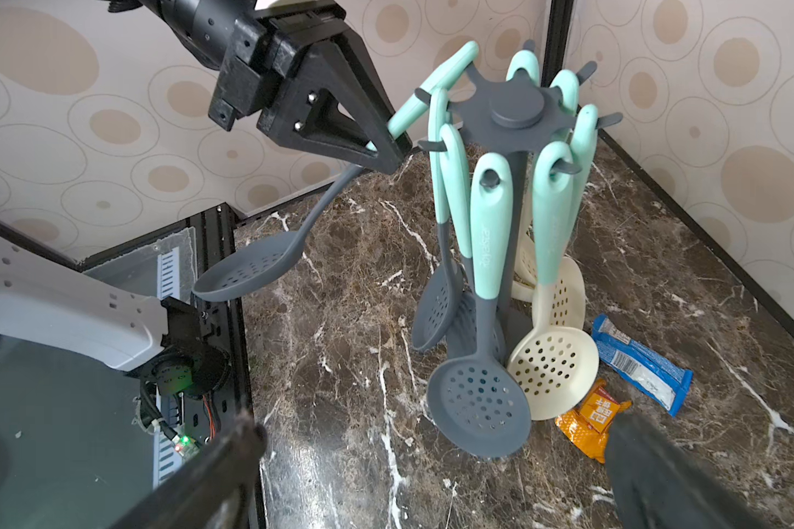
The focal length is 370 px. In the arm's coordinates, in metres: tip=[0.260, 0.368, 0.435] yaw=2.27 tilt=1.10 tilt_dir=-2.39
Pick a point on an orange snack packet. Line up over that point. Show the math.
Orange snack packet: pixel (583, 422)
Where the gripper would land: (470, 496)
Error right in the picture ≈ 0.141 m
Error up in the picture ≈ 0.070 m
Picture right, in the arm's axes = (cos(yaw), sin(yaw)) = (cos(2.27), sin(2.27)) = (-0.644, 0.765)
Picture up, in the arm's axes = (-sin(yaw), cos(yaw)) = (-0.765, -0.644)
Move = error right · picture right + error up · picture up = 0.141 · (-0.644, 0.765) + 0.070 · (-0.765, -0.644) = (-0.144, 0.063) m
Target = tip + move = (0.260, 0.368) + (-0.144, 0.063) = (0.116, 0.431) m
Distance to move = √((-0.144)² + 0.063²) = 0.157 m
Lined up before moving (within 0.02 m)? 0.157 ≥ 0.02, so no
